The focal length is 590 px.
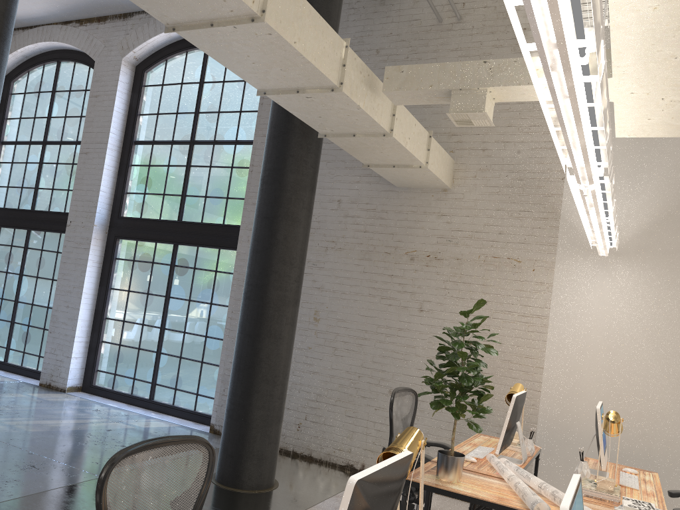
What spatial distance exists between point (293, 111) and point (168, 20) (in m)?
1.31

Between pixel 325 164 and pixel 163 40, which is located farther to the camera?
pixel 163 40

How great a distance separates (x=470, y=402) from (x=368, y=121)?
207 cm

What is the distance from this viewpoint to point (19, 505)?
13.4ft

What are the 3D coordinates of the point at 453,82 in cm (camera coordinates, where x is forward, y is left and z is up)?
(367, -71, 113)

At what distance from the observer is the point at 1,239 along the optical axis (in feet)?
31.3

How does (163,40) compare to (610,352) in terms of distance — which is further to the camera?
(163,40)

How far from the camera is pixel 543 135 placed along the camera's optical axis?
5.68m

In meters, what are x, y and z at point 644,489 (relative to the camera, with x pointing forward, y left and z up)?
(3.86, -2.00, -1.48)

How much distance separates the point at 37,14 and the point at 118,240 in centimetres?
378

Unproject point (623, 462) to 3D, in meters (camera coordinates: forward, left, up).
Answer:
(5.04, -2.43, -1.70)

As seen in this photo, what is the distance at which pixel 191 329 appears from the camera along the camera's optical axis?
25.0ft

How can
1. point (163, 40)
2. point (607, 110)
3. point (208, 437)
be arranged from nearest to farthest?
1. point (607, 110)
2. point (208, 437)
3. point (163, 40)

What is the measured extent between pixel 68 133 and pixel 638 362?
8439mm

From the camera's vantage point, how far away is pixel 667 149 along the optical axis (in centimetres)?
519

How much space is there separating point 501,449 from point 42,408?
549 centimetres

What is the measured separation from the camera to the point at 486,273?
5.75 metres

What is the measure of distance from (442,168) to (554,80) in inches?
157

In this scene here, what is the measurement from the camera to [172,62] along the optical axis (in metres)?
8.38

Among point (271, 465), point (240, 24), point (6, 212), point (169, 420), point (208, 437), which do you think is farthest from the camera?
point (6, 212)

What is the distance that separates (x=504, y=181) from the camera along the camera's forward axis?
19.0 feet

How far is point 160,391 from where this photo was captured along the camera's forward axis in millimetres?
7727

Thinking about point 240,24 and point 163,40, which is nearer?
point 240,24
